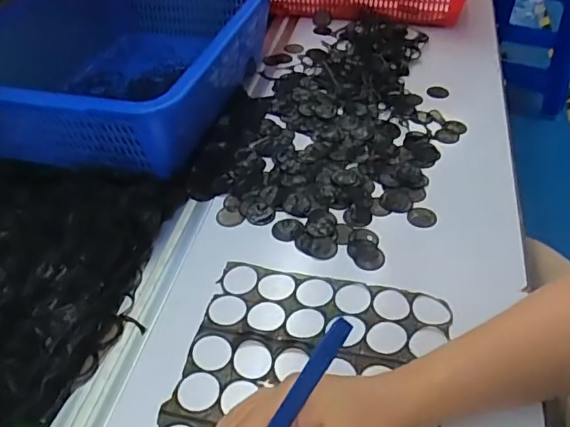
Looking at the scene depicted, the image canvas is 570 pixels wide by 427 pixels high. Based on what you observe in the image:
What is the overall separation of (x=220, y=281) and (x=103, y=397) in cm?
13.1

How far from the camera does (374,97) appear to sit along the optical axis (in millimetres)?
687

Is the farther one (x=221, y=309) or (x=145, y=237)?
(x=145, y=237)

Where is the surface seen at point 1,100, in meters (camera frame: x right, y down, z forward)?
(-0.254, -0.101, 0.496)

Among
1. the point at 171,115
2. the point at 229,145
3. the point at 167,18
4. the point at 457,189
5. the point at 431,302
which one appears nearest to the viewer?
the point at 431,302

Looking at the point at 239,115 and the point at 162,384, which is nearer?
the point at 162,384

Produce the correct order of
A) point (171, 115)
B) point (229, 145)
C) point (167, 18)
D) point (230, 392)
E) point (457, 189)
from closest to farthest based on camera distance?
1. point (230, 392)
2. point (171, 115)
3. point (457, 189)
4. point (229, 145)
5. point (167, 18)

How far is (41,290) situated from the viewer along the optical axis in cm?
46.4

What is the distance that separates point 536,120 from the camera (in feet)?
6.179

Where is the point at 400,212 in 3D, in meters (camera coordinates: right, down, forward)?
(0.113, 0.000, 0.530)

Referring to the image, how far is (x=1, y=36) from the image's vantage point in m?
0.728

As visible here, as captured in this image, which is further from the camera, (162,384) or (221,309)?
(221,309)

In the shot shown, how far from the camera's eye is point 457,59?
75.3cm

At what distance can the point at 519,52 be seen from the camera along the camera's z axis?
2.049 meters

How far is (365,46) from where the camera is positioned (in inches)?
29.91

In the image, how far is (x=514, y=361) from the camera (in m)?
0.328

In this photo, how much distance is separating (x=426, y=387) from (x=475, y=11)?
657 millimetres

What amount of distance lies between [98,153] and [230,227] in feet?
0.524

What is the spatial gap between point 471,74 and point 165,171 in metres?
0.433

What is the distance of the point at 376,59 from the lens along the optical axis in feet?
2.302

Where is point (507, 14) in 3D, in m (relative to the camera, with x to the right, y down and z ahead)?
(0.821, -0.734, 2.009)

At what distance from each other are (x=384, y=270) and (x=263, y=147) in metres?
0.216

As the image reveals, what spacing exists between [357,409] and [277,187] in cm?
28.9
